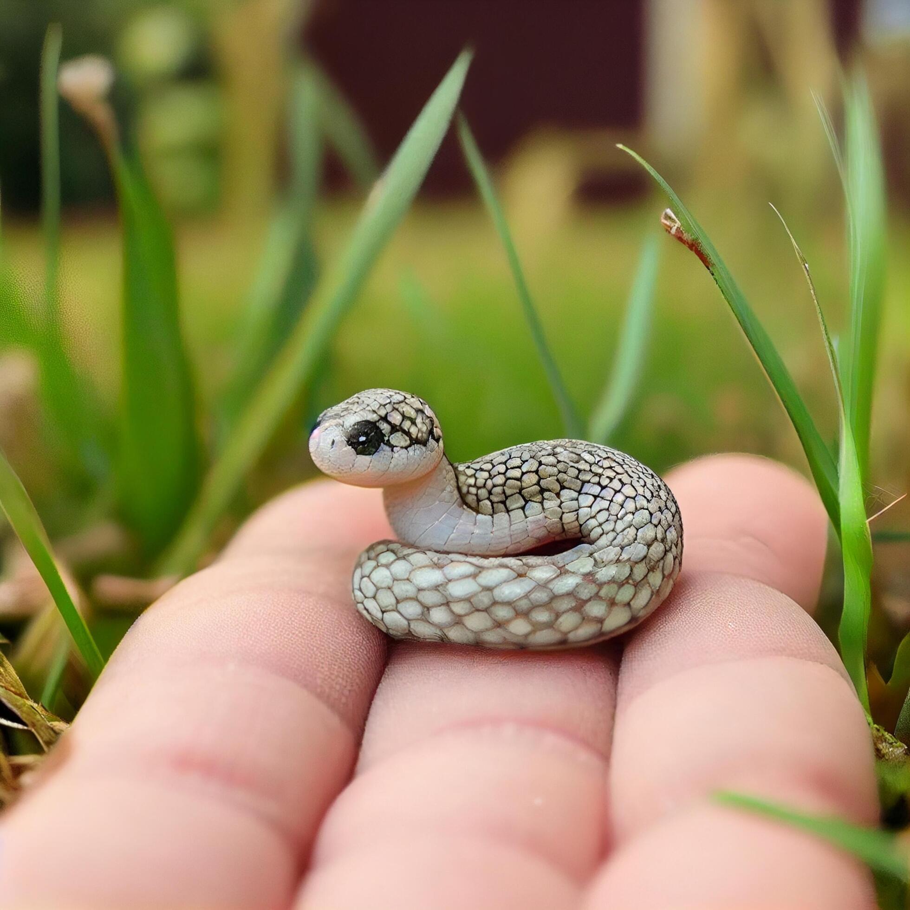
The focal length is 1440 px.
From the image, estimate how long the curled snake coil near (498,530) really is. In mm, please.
33 mm
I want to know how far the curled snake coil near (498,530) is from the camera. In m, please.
0.130 m
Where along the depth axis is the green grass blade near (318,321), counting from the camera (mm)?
163 mm
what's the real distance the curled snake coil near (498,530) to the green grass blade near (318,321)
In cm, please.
4.4 cm
